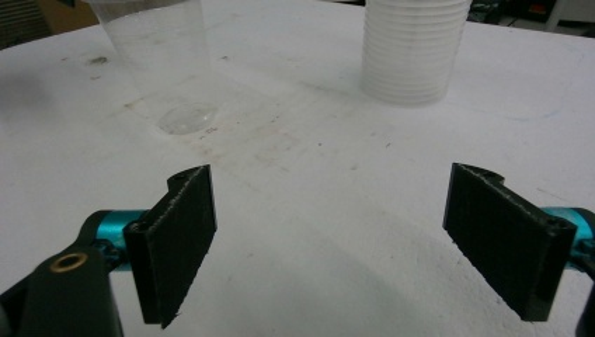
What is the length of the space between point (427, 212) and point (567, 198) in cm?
7.3

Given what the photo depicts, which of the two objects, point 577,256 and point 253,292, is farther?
point 253,292

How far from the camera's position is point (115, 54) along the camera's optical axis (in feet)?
1.218

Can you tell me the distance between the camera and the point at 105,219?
73 millimetres

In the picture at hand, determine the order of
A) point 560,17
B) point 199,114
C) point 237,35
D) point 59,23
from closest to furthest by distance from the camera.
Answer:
point 199,114, point 237,35, point 560,17, point 59,23

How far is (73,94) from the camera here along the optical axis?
293 millimetres

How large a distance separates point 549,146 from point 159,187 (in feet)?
0.791

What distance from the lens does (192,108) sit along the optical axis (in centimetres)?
22.1

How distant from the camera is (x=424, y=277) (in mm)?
130

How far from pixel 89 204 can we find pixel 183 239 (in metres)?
0.137

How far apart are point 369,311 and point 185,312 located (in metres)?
0.075

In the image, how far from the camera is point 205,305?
0.128m

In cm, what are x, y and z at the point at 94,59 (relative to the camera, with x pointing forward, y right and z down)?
(36.2, -24.2, -13.0)

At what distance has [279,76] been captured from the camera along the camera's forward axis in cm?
29.0

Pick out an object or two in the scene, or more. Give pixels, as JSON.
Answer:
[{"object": "single clear cup", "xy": [159, 52]}]

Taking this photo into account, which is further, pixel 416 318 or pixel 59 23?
pixel 59 23

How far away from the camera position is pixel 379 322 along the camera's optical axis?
11.7cm

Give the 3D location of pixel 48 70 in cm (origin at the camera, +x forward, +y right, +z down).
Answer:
(34.3, -28.2, -11.0)
